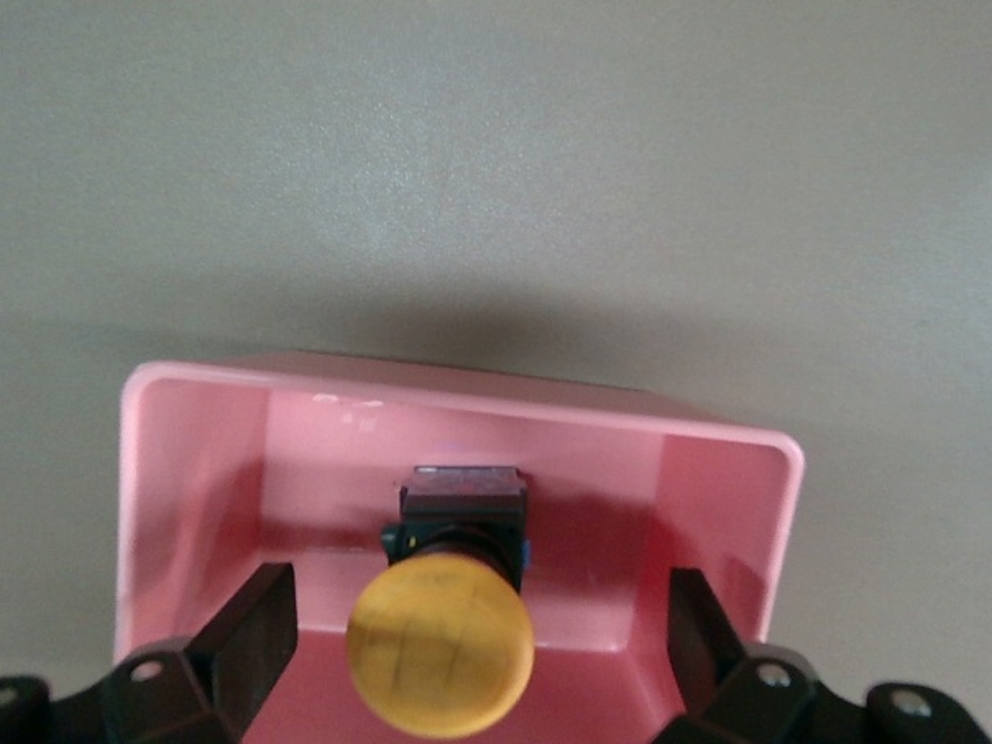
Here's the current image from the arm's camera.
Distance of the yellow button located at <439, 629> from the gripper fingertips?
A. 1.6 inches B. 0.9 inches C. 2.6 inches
A
